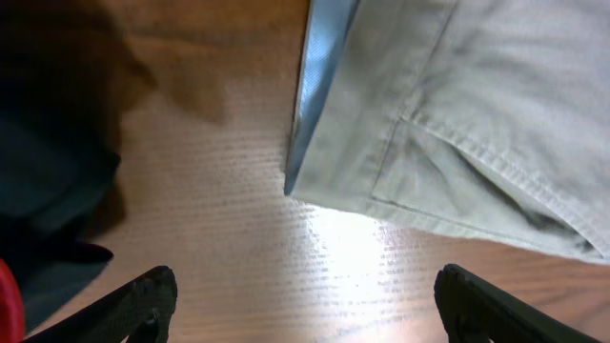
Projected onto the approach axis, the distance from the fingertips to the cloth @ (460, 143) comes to 0.077 metres.
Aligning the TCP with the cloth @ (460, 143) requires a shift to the right.
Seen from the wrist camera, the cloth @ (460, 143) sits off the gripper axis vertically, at 0.016 metres up.
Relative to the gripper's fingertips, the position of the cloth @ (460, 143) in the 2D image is higher.
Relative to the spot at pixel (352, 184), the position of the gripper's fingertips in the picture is lower.
